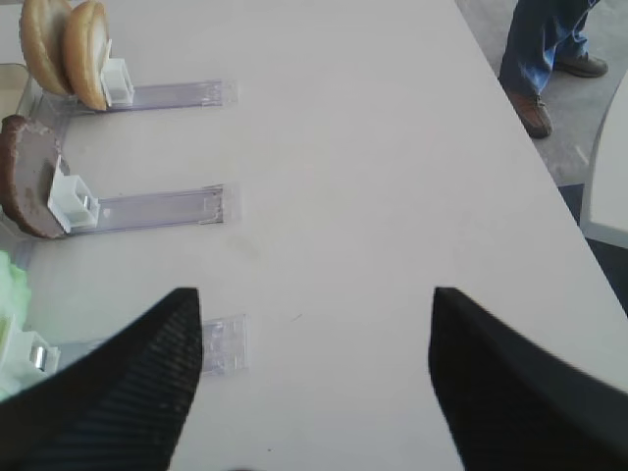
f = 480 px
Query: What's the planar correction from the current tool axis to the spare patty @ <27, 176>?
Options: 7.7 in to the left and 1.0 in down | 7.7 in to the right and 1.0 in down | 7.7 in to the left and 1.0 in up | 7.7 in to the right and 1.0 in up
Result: 7.7 in to the left and 1.0 in down
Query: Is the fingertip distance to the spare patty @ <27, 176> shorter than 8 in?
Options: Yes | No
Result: No
